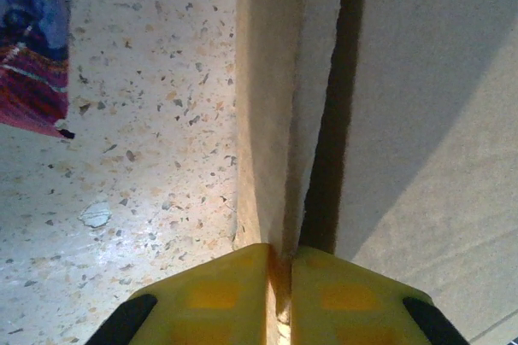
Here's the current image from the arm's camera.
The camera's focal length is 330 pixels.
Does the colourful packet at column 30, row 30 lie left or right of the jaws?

left

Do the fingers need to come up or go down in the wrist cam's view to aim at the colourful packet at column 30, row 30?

up

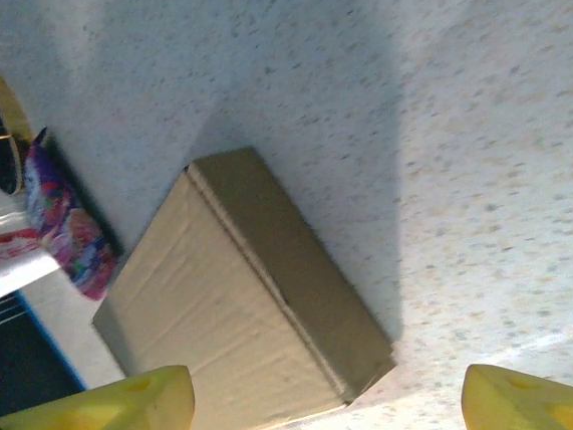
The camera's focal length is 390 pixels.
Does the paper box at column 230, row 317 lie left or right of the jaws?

left

